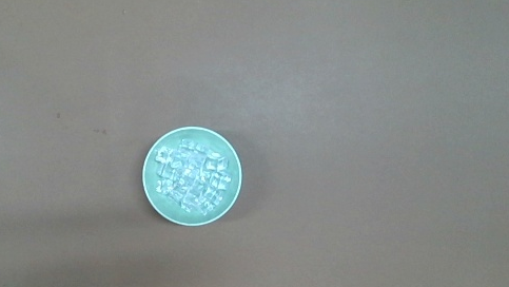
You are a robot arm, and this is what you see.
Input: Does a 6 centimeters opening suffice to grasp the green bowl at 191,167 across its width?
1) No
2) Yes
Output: 1
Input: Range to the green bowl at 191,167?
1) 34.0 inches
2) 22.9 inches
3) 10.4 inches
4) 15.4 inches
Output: 2
